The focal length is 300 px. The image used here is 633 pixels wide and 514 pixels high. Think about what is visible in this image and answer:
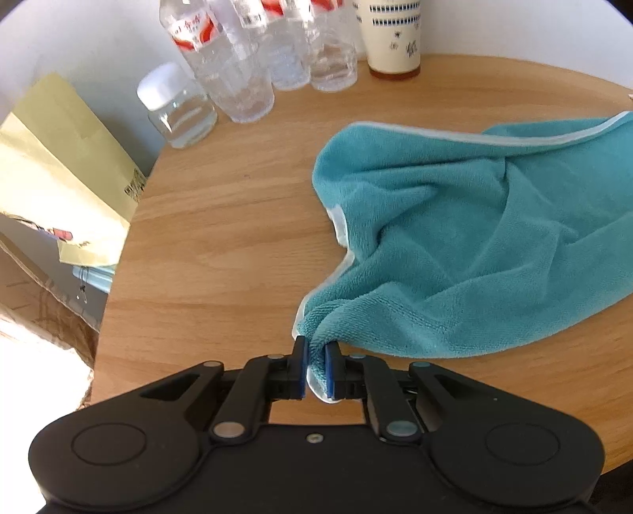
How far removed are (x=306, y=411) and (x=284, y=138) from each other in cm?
27.2

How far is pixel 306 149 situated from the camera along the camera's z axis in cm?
29.1

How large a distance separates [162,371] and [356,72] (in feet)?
1.32

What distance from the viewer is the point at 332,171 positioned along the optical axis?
0.23 meters

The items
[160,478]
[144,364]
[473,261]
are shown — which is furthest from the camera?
[144,364]

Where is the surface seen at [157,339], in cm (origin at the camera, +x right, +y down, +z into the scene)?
(-15.1, 6.8, 24.2)

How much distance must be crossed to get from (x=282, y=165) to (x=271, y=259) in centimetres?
10.7

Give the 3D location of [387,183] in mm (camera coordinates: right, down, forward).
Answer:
(52, -63, 217)

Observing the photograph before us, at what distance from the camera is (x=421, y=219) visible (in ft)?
0.69

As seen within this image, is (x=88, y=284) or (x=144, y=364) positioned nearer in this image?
(x=144, y=364)

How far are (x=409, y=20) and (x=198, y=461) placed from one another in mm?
380

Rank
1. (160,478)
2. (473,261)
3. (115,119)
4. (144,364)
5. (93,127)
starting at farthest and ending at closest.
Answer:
1. (115,119)
2. (93,127)
3. (144,364)
4. (473,261)
5. (160,478)

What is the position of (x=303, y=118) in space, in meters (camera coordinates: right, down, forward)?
(-0.018, -0.172, 0.315)

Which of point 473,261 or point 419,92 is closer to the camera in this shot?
point 473,261

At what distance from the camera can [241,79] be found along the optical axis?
28.1cm

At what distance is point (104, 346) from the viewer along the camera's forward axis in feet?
0.84

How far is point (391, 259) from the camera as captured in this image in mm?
187

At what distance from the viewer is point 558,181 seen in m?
0.19

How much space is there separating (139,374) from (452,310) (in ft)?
0.89

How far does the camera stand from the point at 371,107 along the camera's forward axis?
0.30m

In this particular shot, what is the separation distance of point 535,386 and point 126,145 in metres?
0.73

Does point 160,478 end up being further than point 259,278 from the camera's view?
No

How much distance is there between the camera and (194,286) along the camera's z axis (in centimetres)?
25.5
